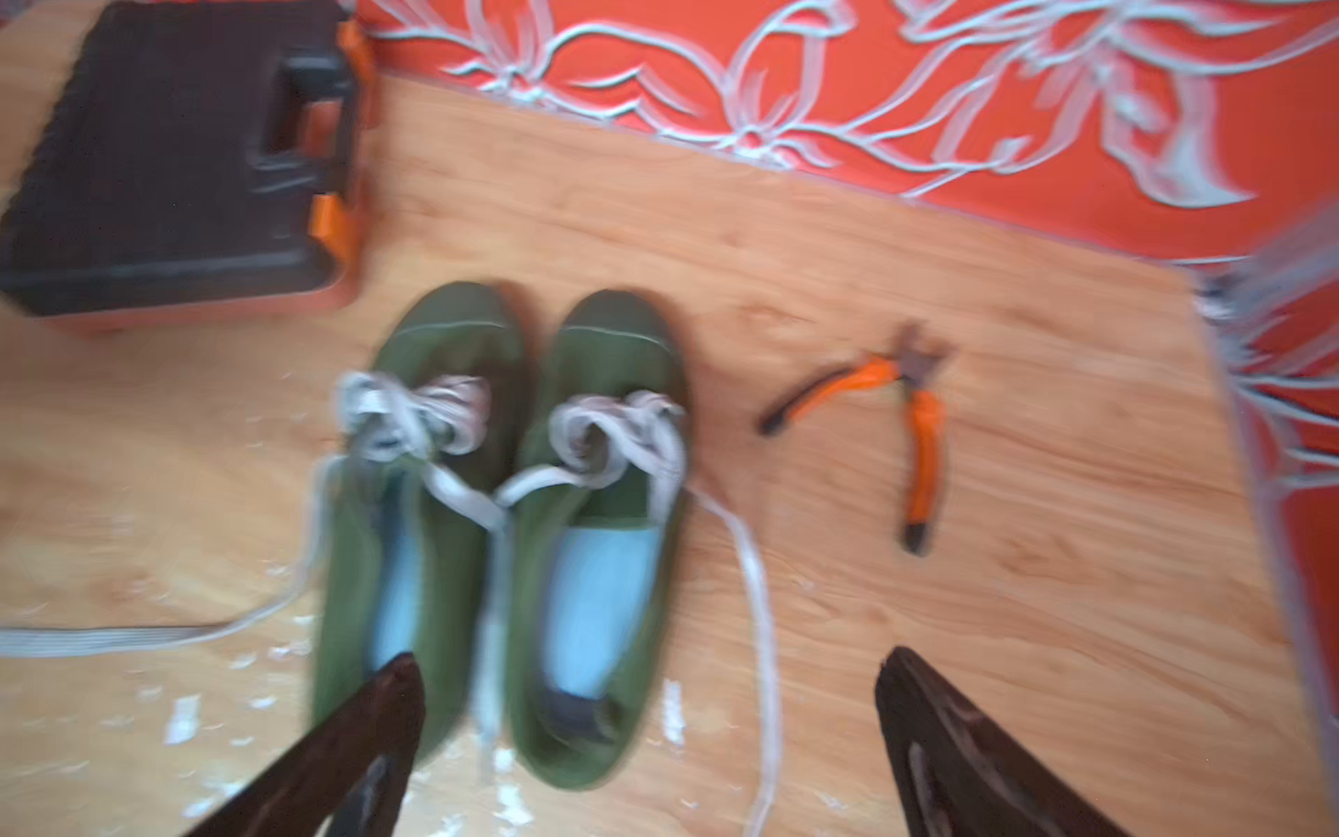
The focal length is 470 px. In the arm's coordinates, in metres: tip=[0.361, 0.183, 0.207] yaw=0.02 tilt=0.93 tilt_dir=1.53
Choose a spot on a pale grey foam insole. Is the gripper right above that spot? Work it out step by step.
Pale grey foam insole: at (402, 550)
Where the gripper would land: (636, 669)
Gap right in the image ~ -0.117 m
Gap up in the image ~ 0.048 m
Image right, in the arm's axes = (cos(yaw), sin(yaw)) = (cos(0.02), sin(0.02)) = (1.000, 0.020)
Image up, in the arm's axes = (-sin(yaw), cos(yaw)) = (-0.020, 1.000)
Move = gap right * image right + gap up * image up = -0.117 * (1.000, 0.020) + 0.048 * (-0.020, 1.000) = (-0.118, 0.046) m
New position = tip + move = (0.361, 0.183) + (-0.118, 0.046) = (0.243, 0.229) m
Length of the move = sqrt((-0.118)**2 + 0.046**2) = 0.127 m
Lined up (within 0.02 m)? 0.127 >= 0.02, so no
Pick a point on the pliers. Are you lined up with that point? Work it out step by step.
Pliers: at (913, 364)
Where the gripper would land: (636, 669)
Gap right in the image ~ 0.201 m
Gap up in the image ~ 0.186 m
Image right, in the arm's axes = (cos(yaw), sin(yaw)) = (cos(0.02), sin(0.02)) = (1.000, 0.020)
Image up, in the arm's axes = (-sin(yaw), cos(yaw)) = (-0.020, 1.000)
Move = gap right * image right + gap up * image up = 0.201 * (1.000, 0.020) + 0.186 * (-0.020, 1.000) = (0.197, 0.190) m
New position = tip + move = (0.361, 0.183) + (0.197, 0.190) = (0.558, 0.373) m
Length of the move = sqrt(0.197**2 + 0.190**2) = 0.274 m
Lined up (within 0.02 m)? 0.274 >= 0.02, so no
